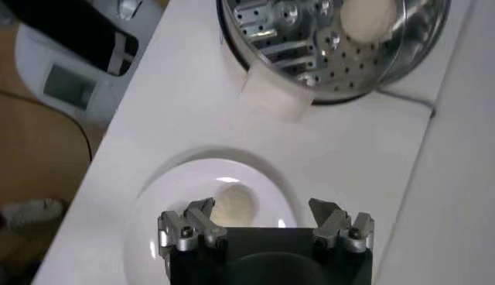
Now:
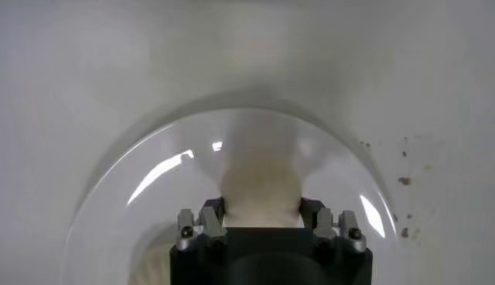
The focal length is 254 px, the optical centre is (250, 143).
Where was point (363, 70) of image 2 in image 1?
[326, 155]
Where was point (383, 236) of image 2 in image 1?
hidden
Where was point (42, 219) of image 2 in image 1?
[137, 177]
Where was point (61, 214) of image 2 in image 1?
[147, 178]
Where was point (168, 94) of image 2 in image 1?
[220, 135]
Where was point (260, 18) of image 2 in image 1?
[280, 111]
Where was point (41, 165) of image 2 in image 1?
[146, 150]
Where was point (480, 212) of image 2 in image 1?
hidden
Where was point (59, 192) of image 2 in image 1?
[150, 167]
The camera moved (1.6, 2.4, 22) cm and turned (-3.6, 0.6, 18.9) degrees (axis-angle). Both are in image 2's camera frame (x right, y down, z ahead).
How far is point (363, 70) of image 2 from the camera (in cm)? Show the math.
Match in image 1: (326, 155)
Lens distortion: small
Without the rotation = (326, 155) rotated by (3.6, -0.6, -18.9) degrees = (320, 115)
Parallax in y = 115 - 70 = 45 px
Pixels from centre = 115 - 143 = -28 px
Depth = (focal length * move down - pixels from centre * move ahead) / parallax = (254 * 2.4 - (-28) * 22) / 45 = (609.6 - (-616)) / 45 = 1225.6 / 45 = 27.2 cm
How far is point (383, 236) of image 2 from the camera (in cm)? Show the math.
Match in image 1: hidden, so can't triangulate
Estimated depth ~ 26.5 cm
